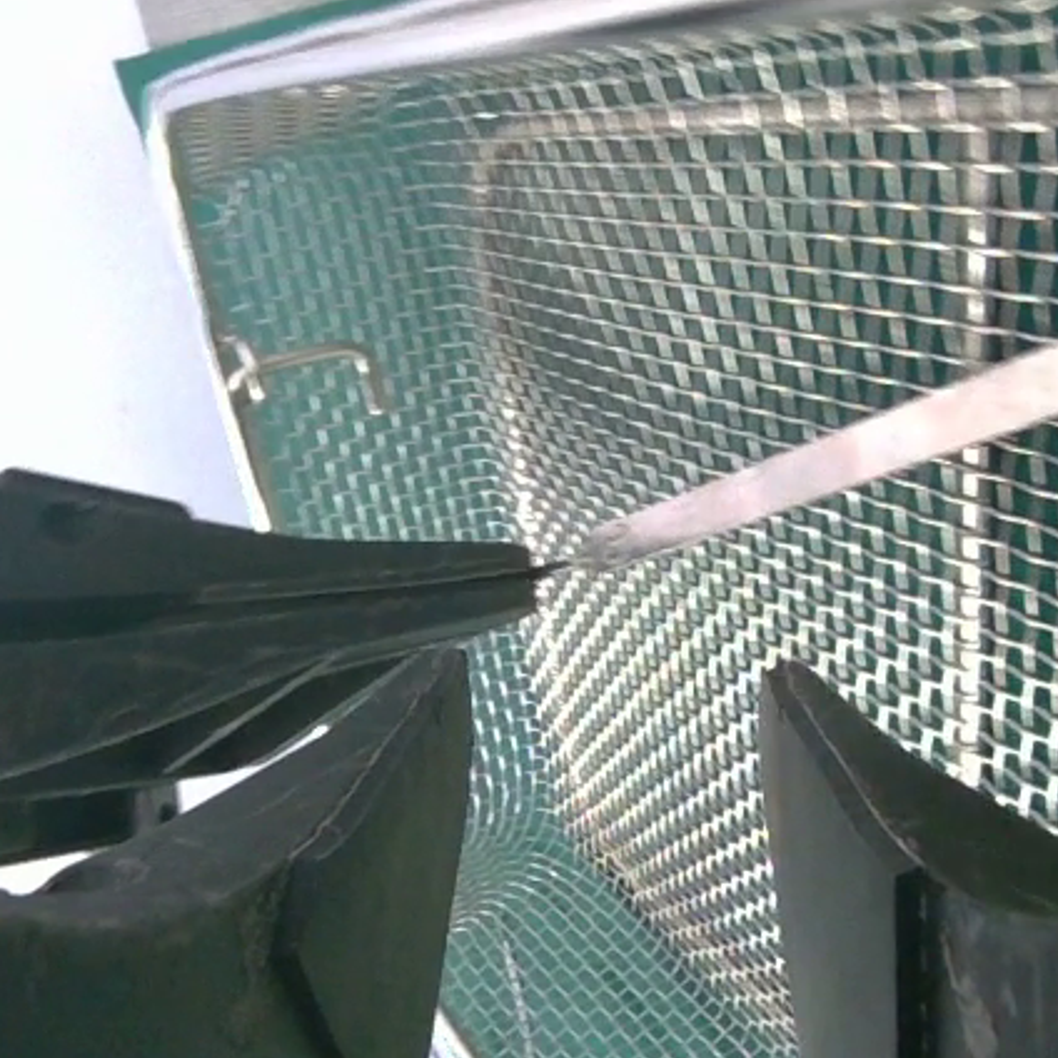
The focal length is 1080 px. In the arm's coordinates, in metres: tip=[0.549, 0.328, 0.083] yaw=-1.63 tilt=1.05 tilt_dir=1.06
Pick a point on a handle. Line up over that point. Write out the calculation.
Handle: at (884, 442)
Going straight down, the gripper lands at: (902, 577)
Gap right in the image ~ -0.002 m
Gap up in the image ~ 0.024 m
Image right, in the arm's axes = (cos(yaw), sin(yaw)) = (cos(-1.63), sin(-1.63)) = (-0.059, -0.998)
Image up, in the arm's axes = (-sin(yaw), cos(yaw)) = (0.998, -0.059)
Move = gap right * image right + gap up * image up = -0.002 * (-0.059, -0.998) + 0.024 * (0.998, -0.059) = (0.024, 0.001) m
Target = tip + move = (0.549, 0.328) + (0.024, 0.001) = (0.573, 0.329) m
Length of the move = sqrt(0.024**2 + 0.001**2) = 0.024 m
Lined up to begin with (within 0.02 m)? 0.024 >= 0.02, so no
